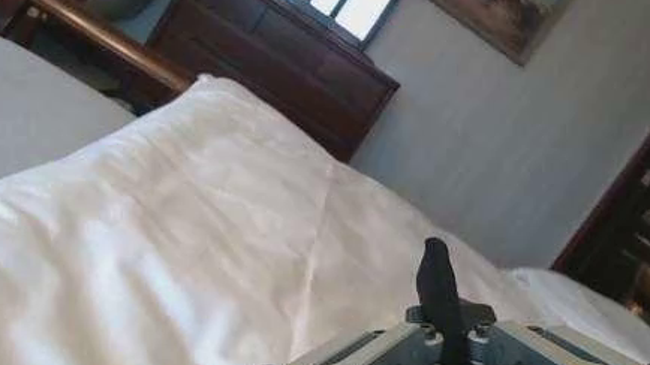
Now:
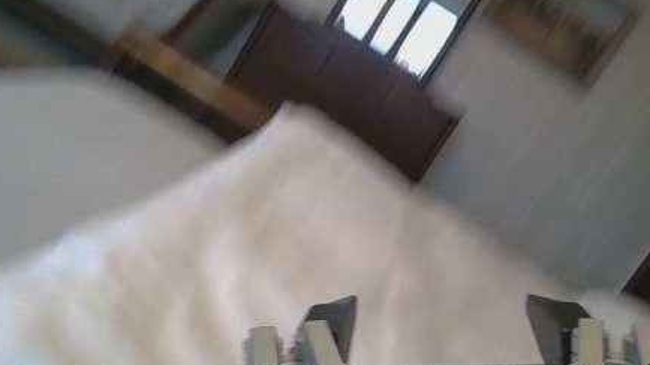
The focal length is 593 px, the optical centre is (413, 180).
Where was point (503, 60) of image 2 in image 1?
[441, 32]
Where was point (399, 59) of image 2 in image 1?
[337, 23]
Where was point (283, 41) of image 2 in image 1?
[211, 4]
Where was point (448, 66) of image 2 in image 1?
[386, 35]
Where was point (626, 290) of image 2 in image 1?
[555, 268]
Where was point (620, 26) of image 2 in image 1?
[557, 1]
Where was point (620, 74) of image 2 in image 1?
[556, 49]
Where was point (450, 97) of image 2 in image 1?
[388, 65]
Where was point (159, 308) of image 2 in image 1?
[19, 299]
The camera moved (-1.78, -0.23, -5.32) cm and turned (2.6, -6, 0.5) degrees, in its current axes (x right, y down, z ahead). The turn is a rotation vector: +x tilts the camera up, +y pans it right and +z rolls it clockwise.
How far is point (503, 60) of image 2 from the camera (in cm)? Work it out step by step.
Match in image 1: (441, 32)
Lens distortion: small
Without the rotation = (441, 32) rotated by (-2.6, 6, -0.5) degrees = (502, 58)
Disparity in y = 58 - 60 = -2 px, too small to triangulate
Depth: about 354.5 cm
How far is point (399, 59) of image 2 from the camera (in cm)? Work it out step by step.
Match in image 1: (337, 23)
Lens distortion: small
Without the rotation = (337, 23) rotated by (-2.6, 6, -0.5) degrees = (399, 53)
Disparity in y = 53 - 59 = -6 px, too small to triangulate
Depth: about 348.7 cm
